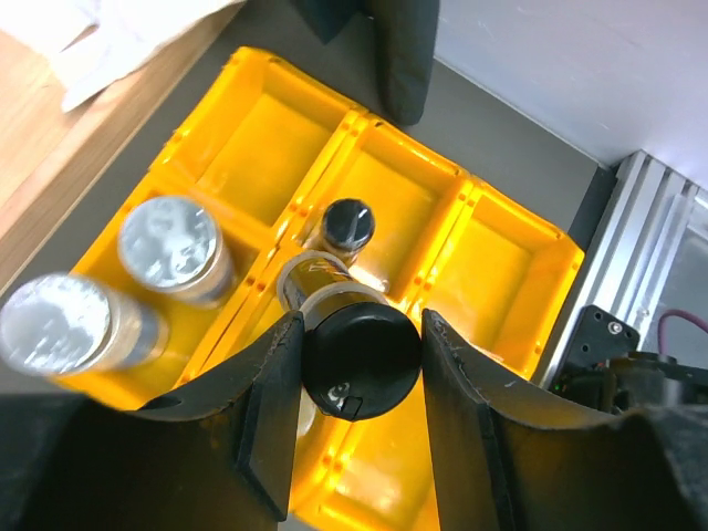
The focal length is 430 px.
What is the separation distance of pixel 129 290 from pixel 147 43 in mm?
219

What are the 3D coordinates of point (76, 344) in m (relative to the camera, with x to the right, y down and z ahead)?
(-0.161, 0.045, 0.243)

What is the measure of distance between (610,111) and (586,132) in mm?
43

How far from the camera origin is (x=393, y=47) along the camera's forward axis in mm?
379

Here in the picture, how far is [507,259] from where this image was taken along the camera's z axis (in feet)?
1.532

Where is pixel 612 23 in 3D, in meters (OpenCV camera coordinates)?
(0.246, -0.236, 0.417)

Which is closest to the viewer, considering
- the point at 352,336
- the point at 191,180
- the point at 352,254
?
the point at 352,336

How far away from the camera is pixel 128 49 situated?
0.385 metres

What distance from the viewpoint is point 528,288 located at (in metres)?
0.442

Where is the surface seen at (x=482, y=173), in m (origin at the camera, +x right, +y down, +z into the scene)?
(0.139, -0.105, 0.486)

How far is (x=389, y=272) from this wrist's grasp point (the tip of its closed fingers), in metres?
0.292

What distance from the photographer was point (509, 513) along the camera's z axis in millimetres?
63

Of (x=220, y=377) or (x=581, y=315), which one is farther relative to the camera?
(x=581, y=315)

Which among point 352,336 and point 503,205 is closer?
point 352,336

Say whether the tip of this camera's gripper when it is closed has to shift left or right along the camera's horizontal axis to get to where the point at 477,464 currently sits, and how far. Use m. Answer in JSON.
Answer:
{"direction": "right", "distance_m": 0.018}

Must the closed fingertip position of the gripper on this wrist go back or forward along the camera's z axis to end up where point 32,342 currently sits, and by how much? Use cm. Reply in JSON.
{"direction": "forward", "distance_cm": 9.0}

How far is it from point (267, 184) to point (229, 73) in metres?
0.107

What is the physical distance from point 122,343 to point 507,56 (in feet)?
1.627

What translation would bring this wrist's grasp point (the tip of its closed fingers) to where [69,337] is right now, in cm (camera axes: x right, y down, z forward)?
(-16.6, 2.2, 9.4)

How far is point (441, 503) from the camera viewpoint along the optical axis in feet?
0.352

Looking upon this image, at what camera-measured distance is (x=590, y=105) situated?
0.507 m

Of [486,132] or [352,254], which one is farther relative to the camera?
[486,132]

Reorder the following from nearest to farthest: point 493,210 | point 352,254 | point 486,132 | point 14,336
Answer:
point 14,336 < point 352,254 < point 493,210 < point 486,132

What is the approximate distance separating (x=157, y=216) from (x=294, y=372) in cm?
18.8

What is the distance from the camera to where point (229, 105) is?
399mm

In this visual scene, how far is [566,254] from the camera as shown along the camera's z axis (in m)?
0.405

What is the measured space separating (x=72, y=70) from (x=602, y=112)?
1.886ft
